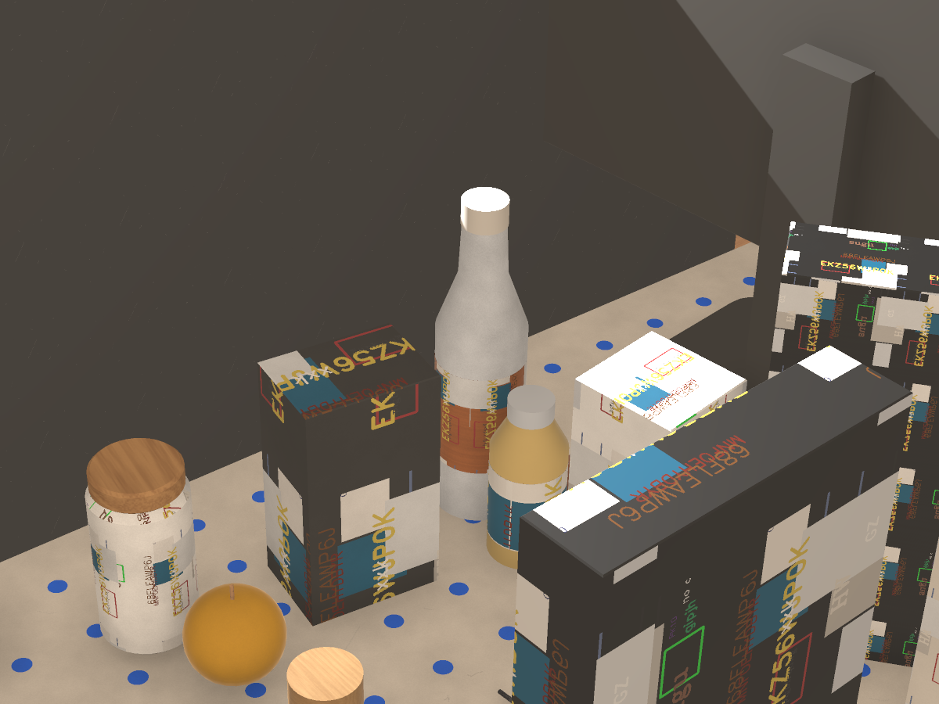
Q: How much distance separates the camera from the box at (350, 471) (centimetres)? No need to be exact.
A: 118 cm.
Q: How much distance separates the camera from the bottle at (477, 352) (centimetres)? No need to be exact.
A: 124 cm.
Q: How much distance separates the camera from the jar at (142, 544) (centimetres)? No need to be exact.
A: 115 cm.
